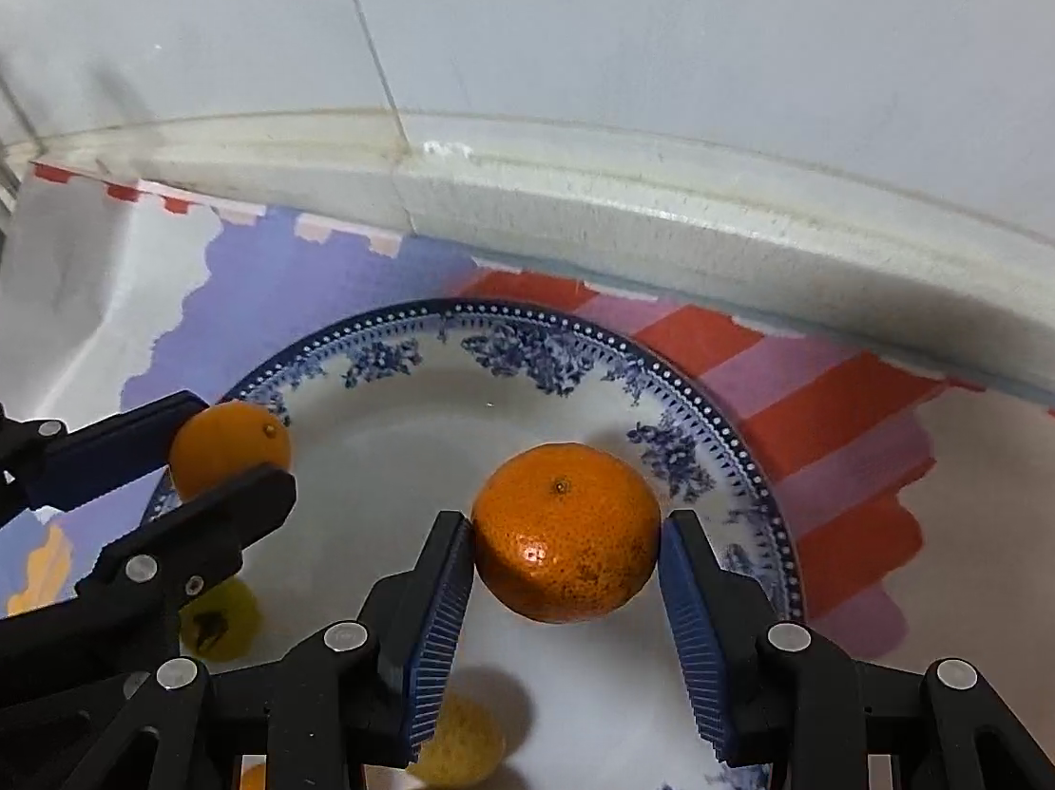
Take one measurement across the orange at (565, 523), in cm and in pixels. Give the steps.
Real size ≈ 3.7 cm
Opposite edges: (565, 443), (565, 622)
Size in pixels = 622 - 443 = 179 px
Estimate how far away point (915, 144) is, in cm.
13.2
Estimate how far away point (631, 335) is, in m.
0.19
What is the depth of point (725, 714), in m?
0.07
